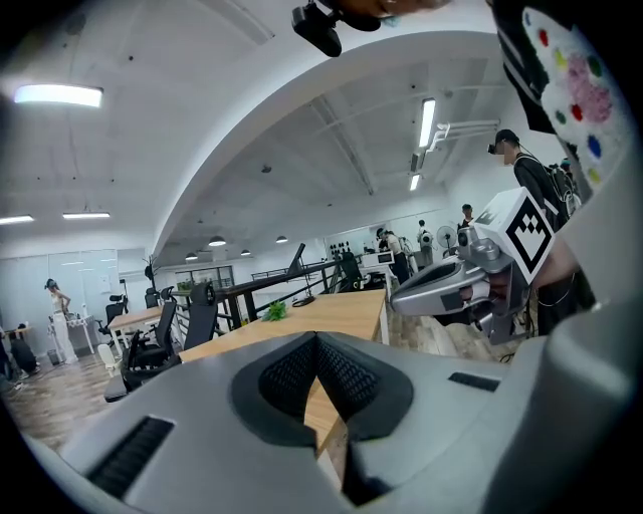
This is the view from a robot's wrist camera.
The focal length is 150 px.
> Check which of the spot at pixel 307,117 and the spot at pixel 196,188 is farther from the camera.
Looks like the spot at pixel 307,117.
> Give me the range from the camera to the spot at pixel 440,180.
Approximately 15.1 ft.
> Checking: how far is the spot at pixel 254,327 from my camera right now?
Maybe 2.8 ft.
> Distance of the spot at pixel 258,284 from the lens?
Somewhere near 4.2 ft.
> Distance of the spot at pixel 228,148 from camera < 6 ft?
yes
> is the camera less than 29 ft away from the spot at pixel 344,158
yes
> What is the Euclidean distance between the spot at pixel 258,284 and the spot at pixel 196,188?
Straight line: 4.5 ft.
